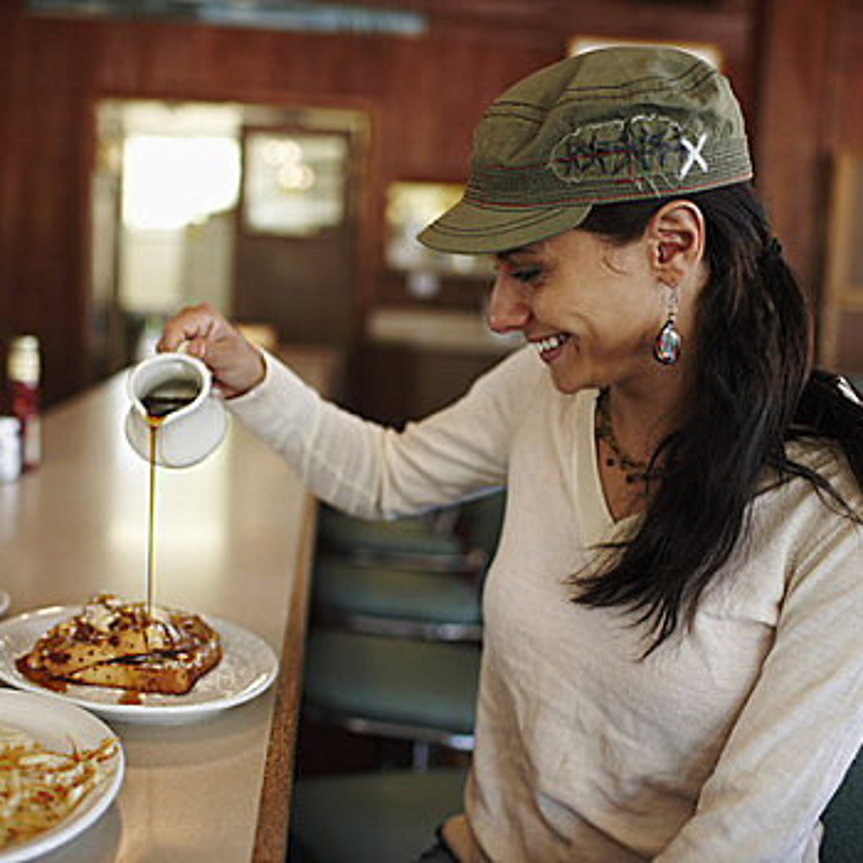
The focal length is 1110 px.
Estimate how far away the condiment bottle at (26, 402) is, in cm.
226.8
